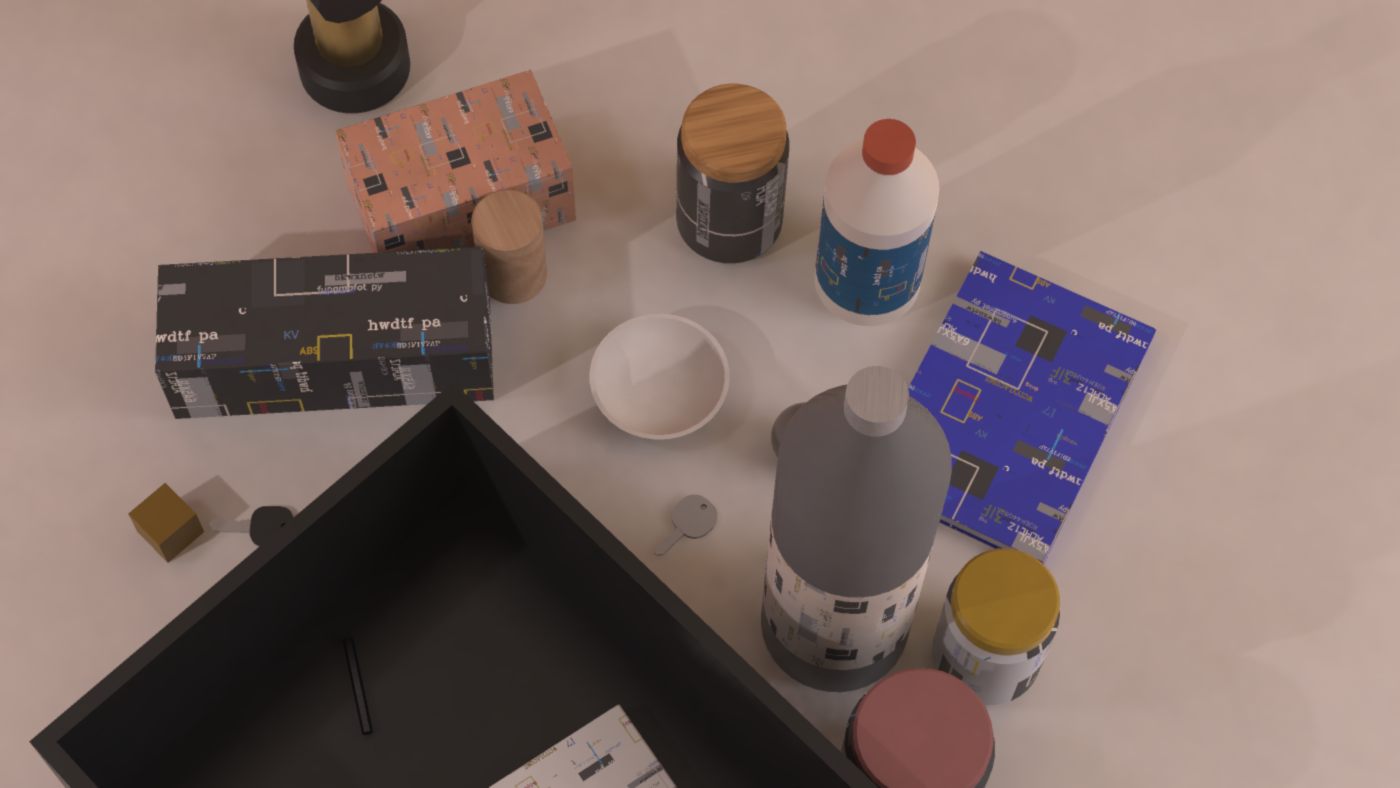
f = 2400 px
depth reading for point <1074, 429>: 1.47 meters
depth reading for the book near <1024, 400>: 1.47 meters
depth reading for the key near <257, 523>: 1.44 meters
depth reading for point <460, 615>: 1.42 meters
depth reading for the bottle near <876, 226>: 1.40 meters
